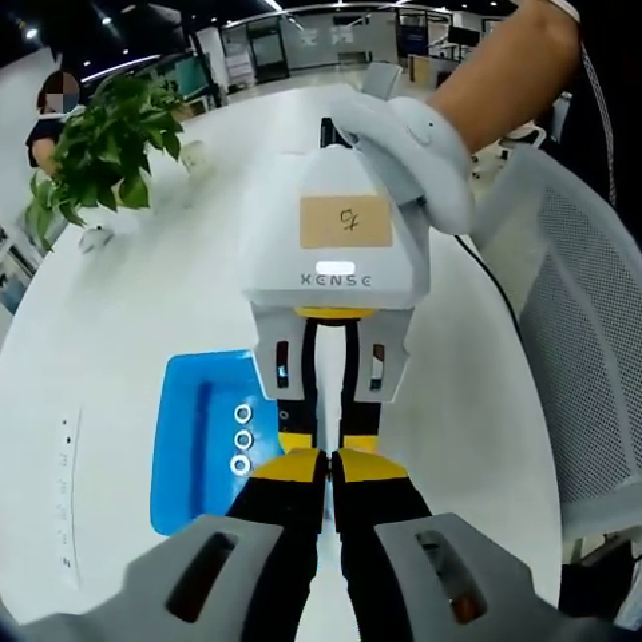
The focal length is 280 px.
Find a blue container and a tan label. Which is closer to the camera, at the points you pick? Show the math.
Blue container: pixel (194, 482), depth ≈ 21.7 cm
Tan label: pixel (335, 221), depth ≈ 7.5 cm
Compare the depths: 7.5 < 21.7
Answer: tan label
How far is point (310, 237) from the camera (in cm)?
7.6
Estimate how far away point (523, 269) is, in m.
0.306
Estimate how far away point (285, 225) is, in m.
0.077
